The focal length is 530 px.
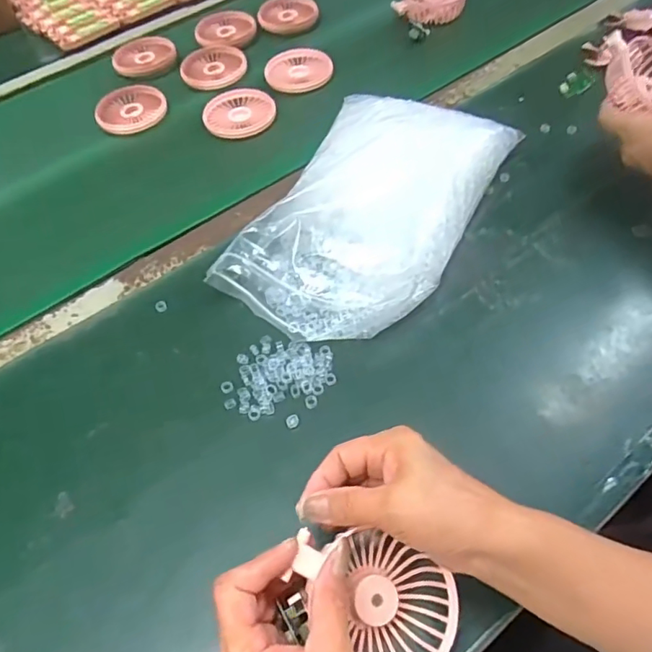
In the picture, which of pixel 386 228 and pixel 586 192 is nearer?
pixel 386 228

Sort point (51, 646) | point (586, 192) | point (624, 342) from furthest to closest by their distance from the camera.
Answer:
point (586, 192)
point (624, 342)
point (51, 646)

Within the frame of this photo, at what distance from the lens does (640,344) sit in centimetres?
44.1

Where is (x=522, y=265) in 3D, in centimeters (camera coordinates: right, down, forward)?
(18.3, -5.7, 49.4)

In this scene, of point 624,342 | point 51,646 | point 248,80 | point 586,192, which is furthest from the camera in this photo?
point 248,80

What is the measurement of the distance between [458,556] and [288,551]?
94 mm

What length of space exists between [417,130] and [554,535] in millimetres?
380

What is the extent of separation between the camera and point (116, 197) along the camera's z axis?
0.63m

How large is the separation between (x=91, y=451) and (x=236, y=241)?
0.20m

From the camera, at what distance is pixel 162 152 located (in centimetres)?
65.6

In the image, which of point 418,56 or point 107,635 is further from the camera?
point 418,56

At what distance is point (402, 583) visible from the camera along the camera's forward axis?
1.086 ft

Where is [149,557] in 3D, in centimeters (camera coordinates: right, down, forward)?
(-12.3, 16.1, 36.9)

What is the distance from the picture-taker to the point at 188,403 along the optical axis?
0.43 meters

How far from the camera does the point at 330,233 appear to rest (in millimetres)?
499

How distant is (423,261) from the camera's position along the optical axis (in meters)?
0.47

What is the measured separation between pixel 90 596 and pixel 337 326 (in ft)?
0.87

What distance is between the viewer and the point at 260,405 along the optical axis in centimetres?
42.4

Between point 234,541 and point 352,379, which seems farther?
point 352,379

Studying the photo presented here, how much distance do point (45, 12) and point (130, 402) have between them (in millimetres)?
759

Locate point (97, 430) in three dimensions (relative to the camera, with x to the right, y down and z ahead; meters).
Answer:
(-0.183, 0.083, 0.424)

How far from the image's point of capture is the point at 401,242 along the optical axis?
47.8cm

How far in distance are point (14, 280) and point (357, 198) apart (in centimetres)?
39.5
